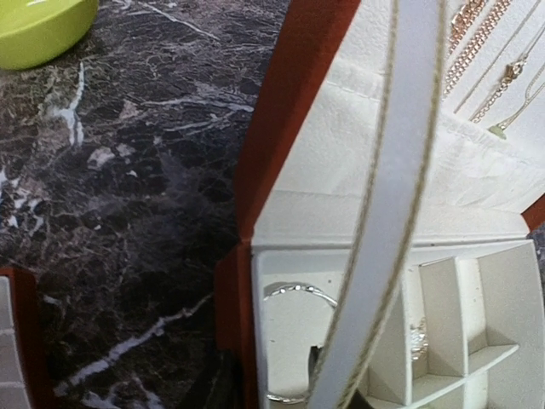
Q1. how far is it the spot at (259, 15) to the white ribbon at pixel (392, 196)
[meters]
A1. roughly 0.27 m

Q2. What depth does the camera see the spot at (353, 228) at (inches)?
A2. roughly 4 in

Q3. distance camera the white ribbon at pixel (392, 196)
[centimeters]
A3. roughly 4 cm

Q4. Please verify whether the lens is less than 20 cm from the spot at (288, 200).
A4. yep

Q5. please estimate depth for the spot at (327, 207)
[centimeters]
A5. roughly 11 cm

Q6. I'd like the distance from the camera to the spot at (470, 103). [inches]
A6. roughly 3 in

